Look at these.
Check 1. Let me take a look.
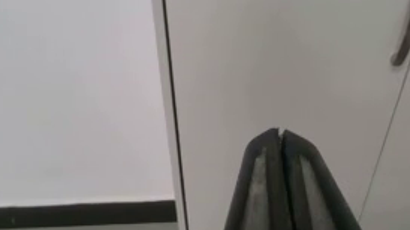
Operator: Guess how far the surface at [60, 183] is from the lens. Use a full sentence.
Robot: The camera's distance to the surface at [60, 183] comes out to 97.4 cm.
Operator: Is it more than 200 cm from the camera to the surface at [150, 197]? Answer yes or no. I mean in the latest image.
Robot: no
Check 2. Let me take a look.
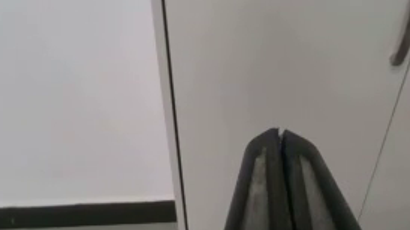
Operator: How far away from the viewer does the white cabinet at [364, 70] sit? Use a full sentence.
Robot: The z-distance from the camera to the white cabinet at [364, 70] is 47.7 cm.
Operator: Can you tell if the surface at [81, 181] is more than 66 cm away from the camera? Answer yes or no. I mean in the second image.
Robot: yes
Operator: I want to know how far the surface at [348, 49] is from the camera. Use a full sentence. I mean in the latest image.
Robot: The camera's distance to the surface at [348, 49] comes out to 45.9 cm.
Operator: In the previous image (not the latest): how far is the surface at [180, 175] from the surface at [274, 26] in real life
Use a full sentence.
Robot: The distance separating the surface at [274, 26] and the surface at [180, 175] is roughly 20.6 cm.
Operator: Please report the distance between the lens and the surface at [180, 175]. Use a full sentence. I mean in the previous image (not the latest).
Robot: The surface at [180, 175] is at a depth of 55.3 cm.
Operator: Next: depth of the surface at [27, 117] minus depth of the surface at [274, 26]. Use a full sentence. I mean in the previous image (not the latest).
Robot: Depth-wise, the surface at [27, 117] exceeds the surface at [274, 26] by 42.7 cm.
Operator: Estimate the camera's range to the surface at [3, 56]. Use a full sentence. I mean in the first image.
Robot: Relative to the camera, the surface at [3, 56] sits at a depth of 78.5 cm.
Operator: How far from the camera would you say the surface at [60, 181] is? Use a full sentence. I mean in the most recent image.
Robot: The depth at the surface at [60, 181] is 97.0 cm.
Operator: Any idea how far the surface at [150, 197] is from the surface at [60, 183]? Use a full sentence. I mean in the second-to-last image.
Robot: The 3D distance between the surface at [150, 197] and the surface at [60, 183] comes to 17.6 cm.
